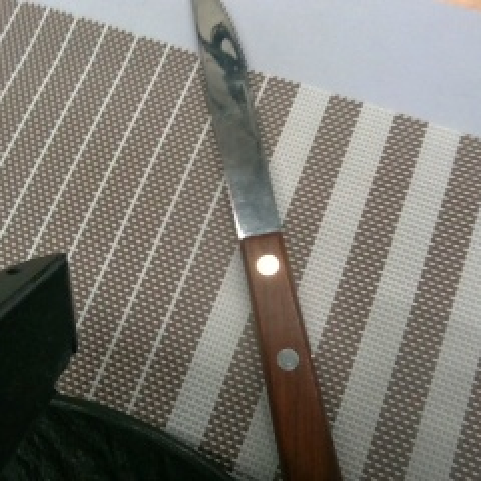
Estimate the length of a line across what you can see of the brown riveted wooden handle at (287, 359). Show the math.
Actual size: about 1.3 cm
Edges: (263, 365), (309, 354)
Size in pixels = sqrt((309 - 263)^2 + (365 - 354)^2) = 47 px
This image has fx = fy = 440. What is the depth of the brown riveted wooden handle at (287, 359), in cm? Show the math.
Distance = focal length * actual size / size in pixels = 440 * 1.3 / 47 = 12.2 cm
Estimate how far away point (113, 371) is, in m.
0.13
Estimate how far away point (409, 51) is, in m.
0.15
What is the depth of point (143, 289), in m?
0.14
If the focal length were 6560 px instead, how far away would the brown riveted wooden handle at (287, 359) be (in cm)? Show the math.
Distance = focal length * actual size / size in pixels = 6560 * 1.3 / 47 = 181.4 cm
